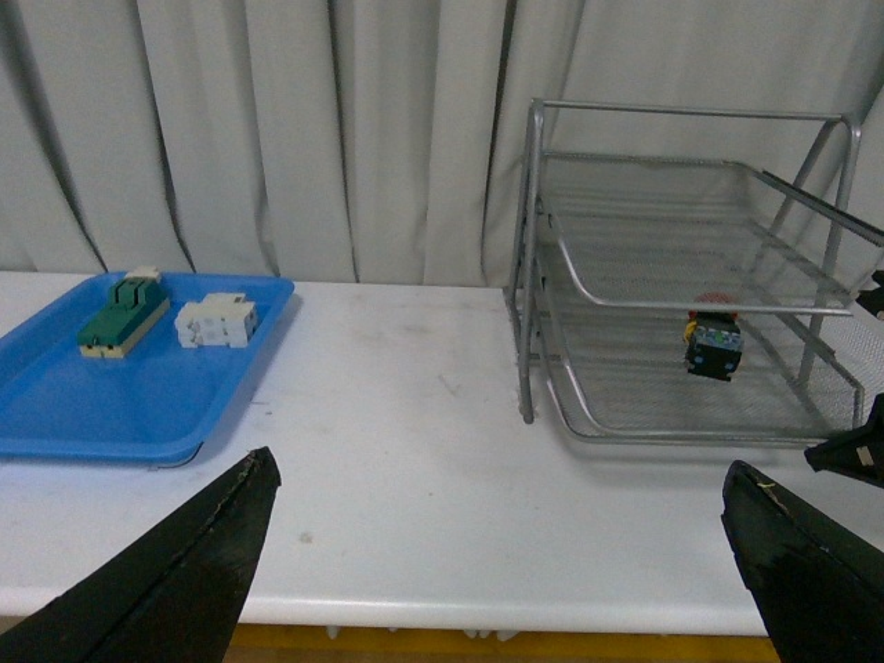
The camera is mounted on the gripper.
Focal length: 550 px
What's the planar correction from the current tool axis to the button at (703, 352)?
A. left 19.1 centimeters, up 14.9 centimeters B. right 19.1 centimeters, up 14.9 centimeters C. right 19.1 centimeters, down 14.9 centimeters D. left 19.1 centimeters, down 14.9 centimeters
C
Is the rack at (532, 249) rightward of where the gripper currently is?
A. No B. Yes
B
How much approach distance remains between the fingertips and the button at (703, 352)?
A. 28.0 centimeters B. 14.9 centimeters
A
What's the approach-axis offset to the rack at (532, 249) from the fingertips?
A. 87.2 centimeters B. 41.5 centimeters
B
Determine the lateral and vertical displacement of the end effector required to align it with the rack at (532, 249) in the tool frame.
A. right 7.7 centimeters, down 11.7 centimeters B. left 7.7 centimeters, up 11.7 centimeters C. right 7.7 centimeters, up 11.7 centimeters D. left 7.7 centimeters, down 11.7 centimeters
A
